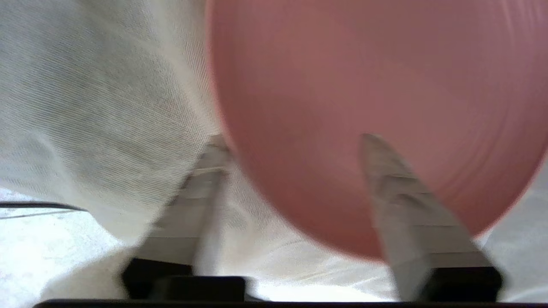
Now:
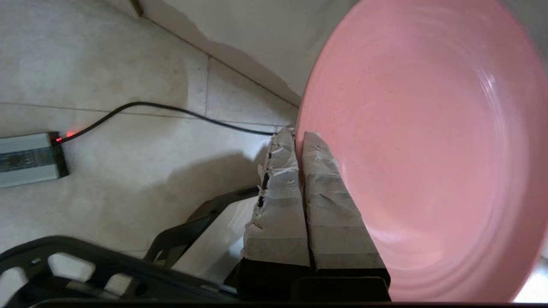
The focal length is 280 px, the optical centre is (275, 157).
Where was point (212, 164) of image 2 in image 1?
[105, 264]
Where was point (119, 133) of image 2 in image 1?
out of view
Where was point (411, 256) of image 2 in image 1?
out of view
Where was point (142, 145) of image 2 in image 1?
out of view
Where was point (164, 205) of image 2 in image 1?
out of view
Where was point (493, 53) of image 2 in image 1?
out of view
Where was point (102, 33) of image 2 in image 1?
out of view
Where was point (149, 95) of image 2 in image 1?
out of view
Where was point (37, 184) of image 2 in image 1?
out of view
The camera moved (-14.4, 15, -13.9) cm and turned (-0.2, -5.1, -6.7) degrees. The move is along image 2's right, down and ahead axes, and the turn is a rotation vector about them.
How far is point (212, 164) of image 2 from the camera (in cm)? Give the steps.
In image 1: (105, 264)
Lens distortion: small
Corrected for the turn = (105, 264) rotated by (0.2, 5.1, 6.7) degrees = (127, 240)
Shift in x = 127 - 212 = -85 px
Pixels from centre = 127 - 275 = -148 px
Depth = (focal length * move right - pixels from centre * move ahead) / shift = (280 * (-14.4) - (-148) * (-13.9)) / (-85) = (-4032 - 2057.2) / (-85) = -6089.2 / (-85) = 71.6 cm
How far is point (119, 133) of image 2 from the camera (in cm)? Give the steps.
In image 1: out of view, so can't triangulate
Depth: about 64.2 cm
